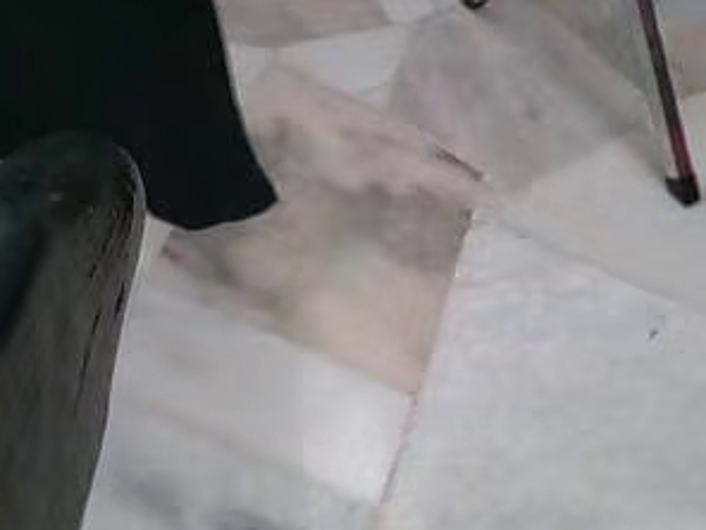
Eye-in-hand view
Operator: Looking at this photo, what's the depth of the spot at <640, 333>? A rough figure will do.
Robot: About 94 centimetres.
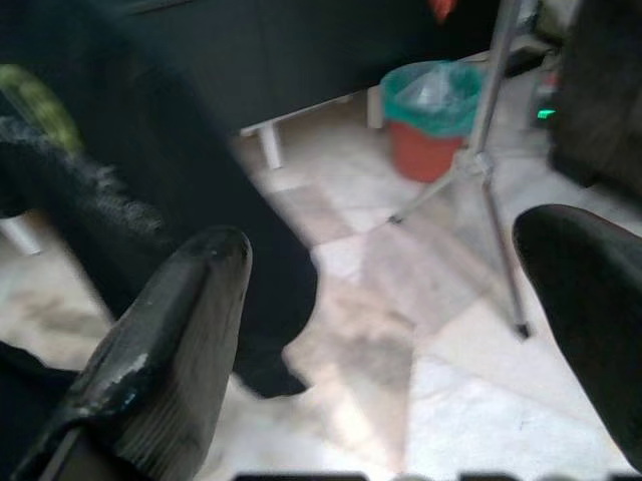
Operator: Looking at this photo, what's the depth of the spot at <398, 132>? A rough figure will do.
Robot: About 110 centimetres.
